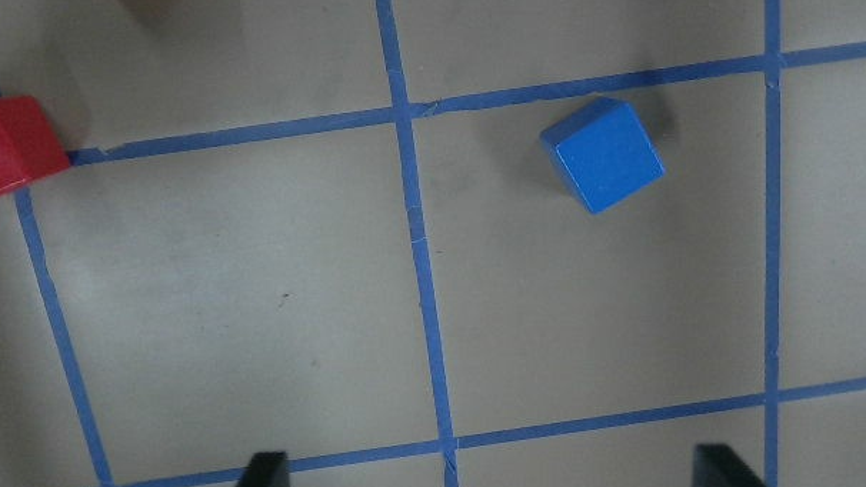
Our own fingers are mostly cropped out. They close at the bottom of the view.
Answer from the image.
up/down move to align with the red block (tool frame) - 3.1 inches up
the red block left or right of hand - left
forward distance from the jaw tips along the gripper's axis to the red block - 8.6 inches
